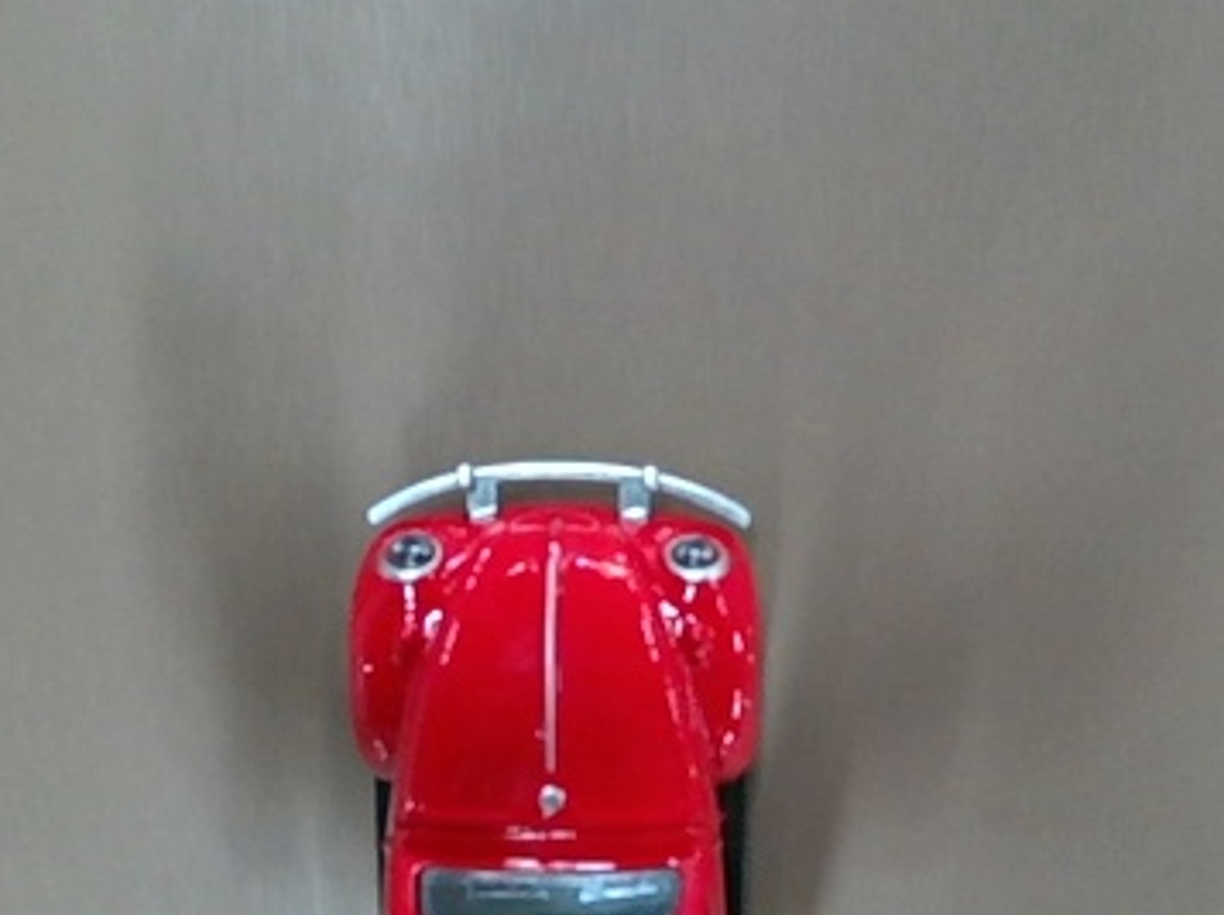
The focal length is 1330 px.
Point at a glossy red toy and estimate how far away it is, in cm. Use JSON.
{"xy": [550, 642], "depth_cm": 13.3}
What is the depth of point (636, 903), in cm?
13.3
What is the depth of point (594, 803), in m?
0.132
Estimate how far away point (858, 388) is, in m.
0.158
